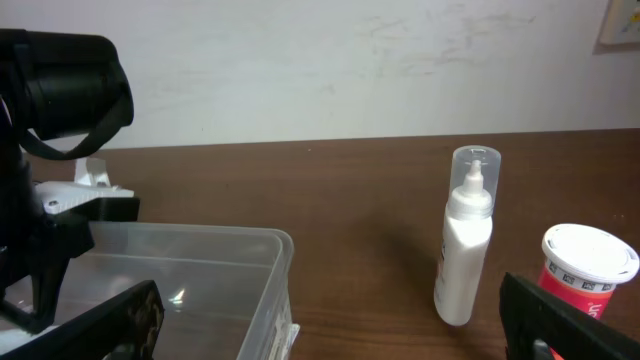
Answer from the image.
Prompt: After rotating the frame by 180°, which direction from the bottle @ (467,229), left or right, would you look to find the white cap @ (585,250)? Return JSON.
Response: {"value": "left"}

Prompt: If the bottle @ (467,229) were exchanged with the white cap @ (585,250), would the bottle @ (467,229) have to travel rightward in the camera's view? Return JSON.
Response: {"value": "yes"}

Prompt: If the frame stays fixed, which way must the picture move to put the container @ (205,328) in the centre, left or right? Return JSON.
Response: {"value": "right"}

